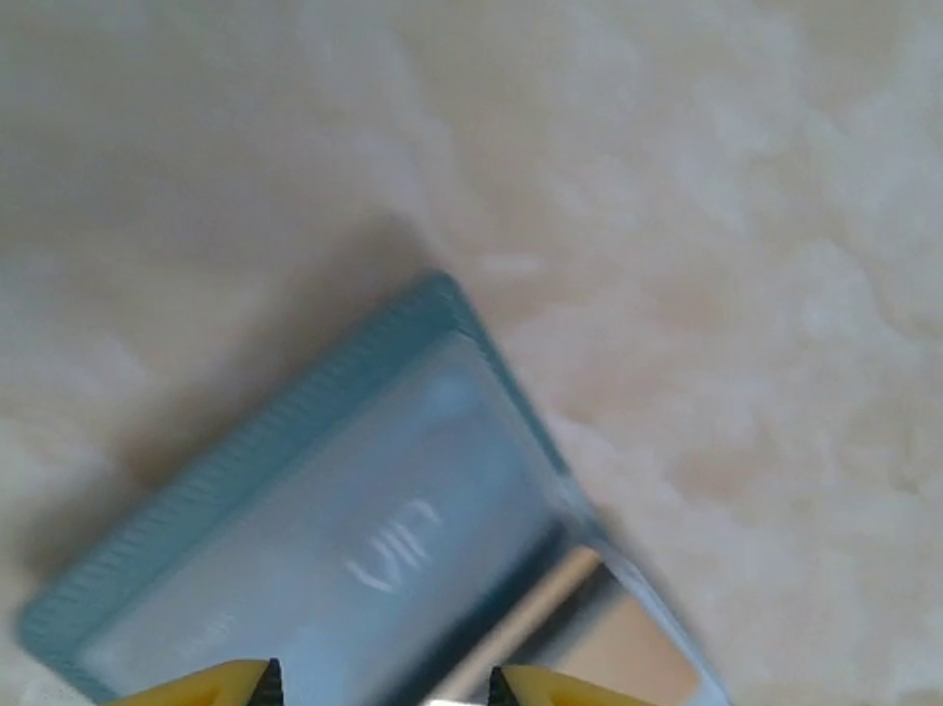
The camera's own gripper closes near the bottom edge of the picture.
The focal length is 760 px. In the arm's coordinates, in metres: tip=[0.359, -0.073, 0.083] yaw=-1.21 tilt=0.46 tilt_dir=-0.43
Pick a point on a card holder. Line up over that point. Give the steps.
Card holder: pixel (336, 533)
Going straight down, the gripper lands at: (286, 560)
Offset right in the image: about 0.010 m
Offset up in the image: about 0.005 m
Image right, in the arm's axes = (cos(yaw), sin(yaw)) = (cos(-1.21), sin(-1.21)) = (0.353, -0.936)
Image up, in the arm's axes = (-sin(yaw), cos(yaw)) = (0.936, 0.353)
Move = offset right * image right + offset up * image up = 0.010 * (0.353, -0.936) + 0.005 * (0.936, 0.353) = (0.008, -0.008) m
Goal = tip + move = (0.359, -0.073) + (0.008, -0.008) = (0.367, -0.081) m
Length of the move = sqrt(0.008^2 + (-0.008)^2) = 0.011 m
Lined up before the move (within 0.02 m)? 0.011 < 0.02, so yes
